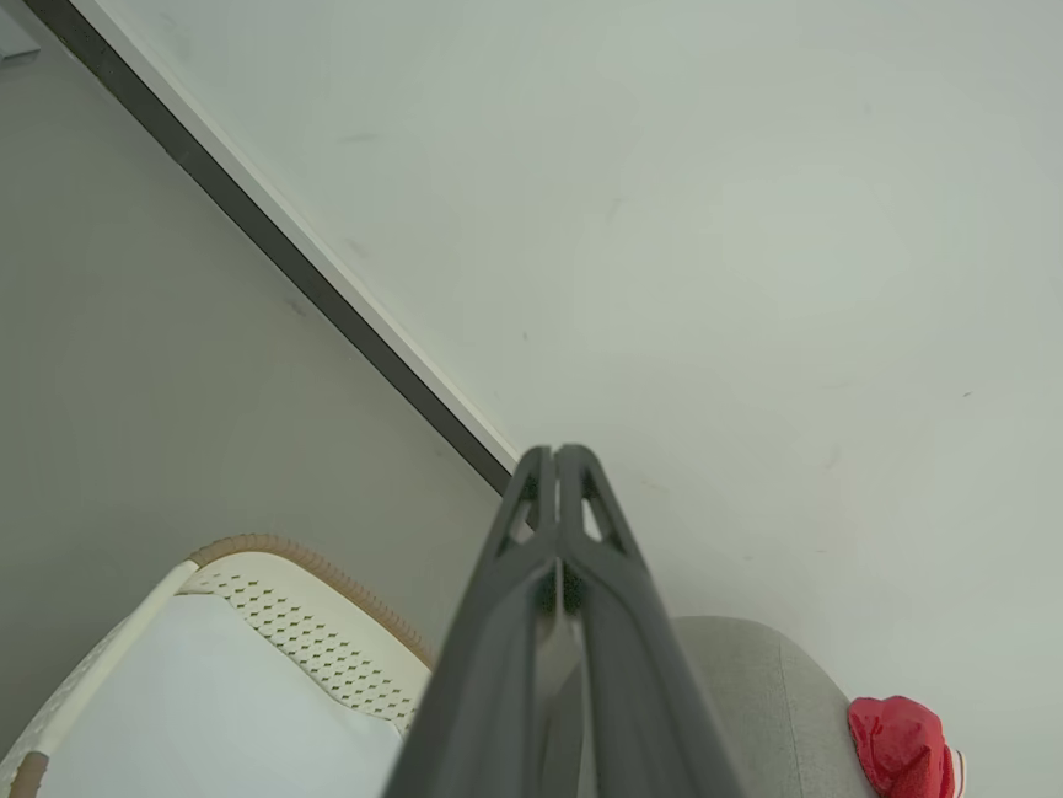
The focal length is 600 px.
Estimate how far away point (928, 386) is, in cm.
69.4
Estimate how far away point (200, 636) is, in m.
0.423
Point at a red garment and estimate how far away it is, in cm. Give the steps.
Location: (905, 756)
Edges: (866, 776), (950, 752)
Apparent span = √((950 - 866)² + (776 - 752)²) = 87 px
Real span ≈ 8.3 cm
Depth = focal length · real span / apparent span = 600 · 8.3 / 87 = 57.2 cm
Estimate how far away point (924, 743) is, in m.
0.570
